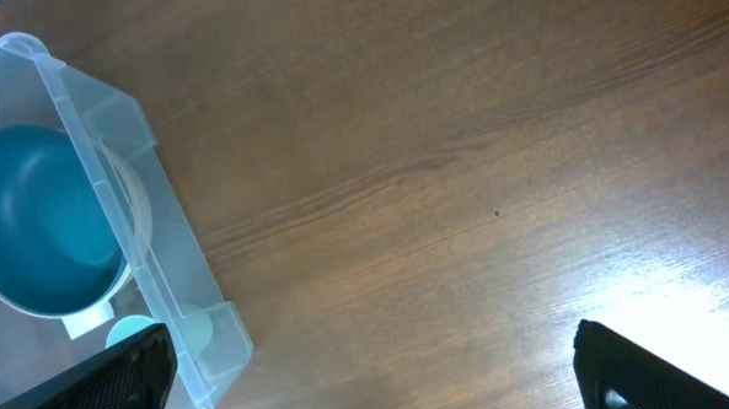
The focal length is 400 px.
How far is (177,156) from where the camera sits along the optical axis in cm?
46.9

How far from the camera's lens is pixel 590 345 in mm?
86

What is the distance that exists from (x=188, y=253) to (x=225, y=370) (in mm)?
133

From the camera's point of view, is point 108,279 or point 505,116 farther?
point 108,279

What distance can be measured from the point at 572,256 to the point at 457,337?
0.477ft

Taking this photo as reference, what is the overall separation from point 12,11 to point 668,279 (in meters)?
0.82

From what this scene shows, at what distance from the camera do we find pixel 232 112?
457 mm

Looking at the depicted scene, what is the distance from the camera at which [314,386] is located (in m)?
0.45

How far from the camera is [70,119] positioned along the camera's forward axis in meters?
0.34

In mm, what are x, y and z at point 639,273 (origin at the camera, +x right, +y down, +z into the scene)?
(277, 69, 399)

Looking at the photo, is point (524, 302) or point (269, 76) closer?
point (524, 302)

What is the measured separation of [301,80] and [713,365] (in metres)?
0.51

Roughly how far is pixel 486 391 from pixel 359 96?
1.133ft

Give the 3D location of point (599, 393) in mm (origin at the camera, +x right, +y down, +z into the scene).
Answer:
(50, 41, 85)

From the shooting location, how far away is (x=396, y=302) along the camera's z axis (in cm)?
43.7

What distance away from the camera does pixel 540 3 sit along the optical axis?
0.41m

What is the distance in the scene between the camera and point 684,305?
0.39 meters

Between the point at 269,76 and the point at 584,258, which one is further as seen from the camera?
the point at 269,76

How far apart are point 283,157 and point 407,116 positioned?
146 mm

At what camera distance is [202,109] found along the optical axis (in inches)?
18.22

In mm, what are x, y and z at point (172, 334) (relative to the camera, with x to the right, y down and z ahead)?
(-161, 109, 334)
